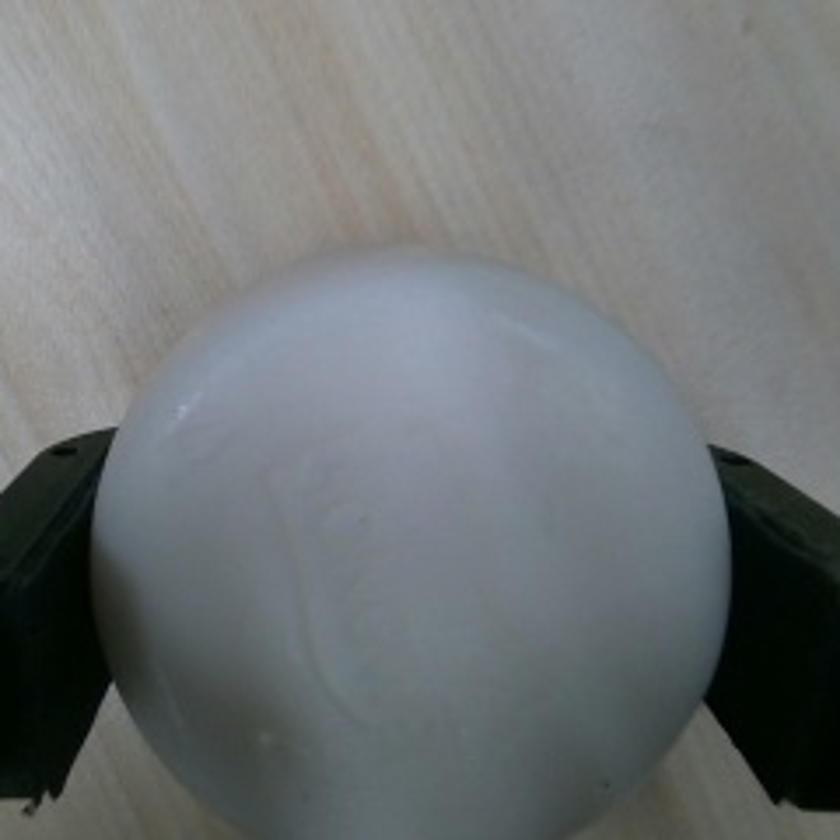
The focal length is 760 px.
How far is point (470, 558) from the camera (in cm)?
6.7
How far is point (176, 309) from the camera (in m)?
0.119
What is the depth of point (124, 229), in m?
0.118
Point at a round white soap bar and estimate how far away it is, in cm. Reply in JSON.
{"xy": [411, 530], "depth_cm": 6.7}
